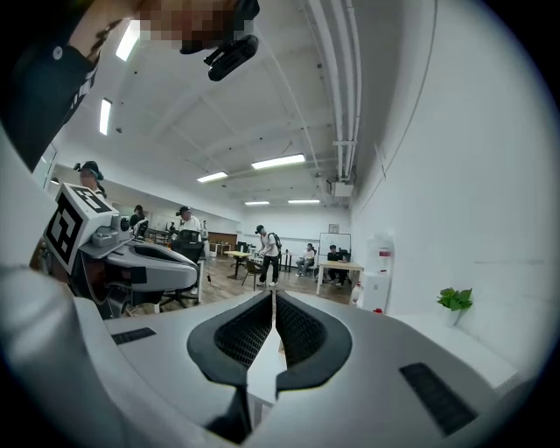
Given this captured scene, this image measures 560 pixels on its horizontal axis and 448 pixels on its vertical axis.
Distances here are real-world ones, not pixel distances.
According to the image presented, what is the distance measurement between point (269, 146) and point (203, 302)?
338.5 cm

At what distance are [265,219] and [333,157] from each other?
335.6cm

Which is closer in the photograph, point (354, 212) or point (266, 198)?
point (354, 212)

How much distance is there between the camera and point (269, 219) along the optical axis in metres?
5.293

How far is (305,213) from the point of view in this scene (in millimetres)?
5058

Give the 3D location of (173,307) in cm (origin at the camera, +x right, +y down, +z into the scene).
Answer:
(-140.4, 112.2, 133.9)

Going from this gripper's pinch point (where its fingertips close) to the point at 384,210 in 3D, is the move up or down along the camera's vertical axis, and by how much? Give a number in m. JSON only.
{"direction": "up", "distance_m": 0.231}

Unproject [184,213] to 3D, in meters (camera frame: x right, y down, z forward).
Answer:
(-1.631, -0.190, 2.030)

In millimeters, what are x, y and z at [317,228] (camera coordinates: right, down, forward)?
(1444, 179, 4865)

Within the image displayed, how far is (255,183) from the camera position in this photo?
4.386 m

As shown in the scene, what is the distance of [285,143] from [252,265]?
2811mm

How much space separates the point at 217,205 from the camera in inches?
197.11

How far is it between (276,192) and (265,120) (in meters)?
2.804

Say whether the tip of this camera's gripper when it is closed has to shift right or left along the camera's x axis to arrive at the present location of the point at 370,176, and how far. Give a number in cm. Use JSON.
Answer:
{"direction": "right", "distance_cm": 165.0}

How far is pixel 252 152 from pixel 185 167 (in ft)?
8.047

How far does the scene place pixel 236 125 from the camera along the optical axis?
2341 millimetres

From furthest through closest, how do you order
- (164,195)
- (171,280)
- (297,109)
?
(164,195) > (297,109) > (171,280)

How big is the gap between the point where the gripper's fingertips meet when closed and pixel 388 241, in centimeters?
165.9

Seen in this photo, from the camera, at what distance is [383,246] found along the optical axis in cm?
123.4

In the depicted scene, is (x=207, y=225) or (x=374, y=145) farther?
(x=207, y=225)

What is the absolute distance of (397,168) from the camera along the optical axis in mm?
1049

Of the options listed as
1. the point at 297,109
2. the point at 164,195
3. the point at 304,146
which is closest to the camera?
the point at 297,109

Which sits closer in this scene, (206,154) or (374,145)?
(374,145)

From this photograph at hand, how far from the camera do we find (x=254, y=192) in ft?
16.530

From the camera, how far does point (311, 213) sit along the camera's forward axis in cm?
501.6

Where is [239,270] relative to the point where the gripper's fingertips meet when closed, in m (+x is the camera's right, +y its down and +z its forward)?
(-1.217, 1.412, 3.857)

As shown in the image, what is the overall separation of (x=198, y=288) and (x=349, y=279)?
151.02 inches
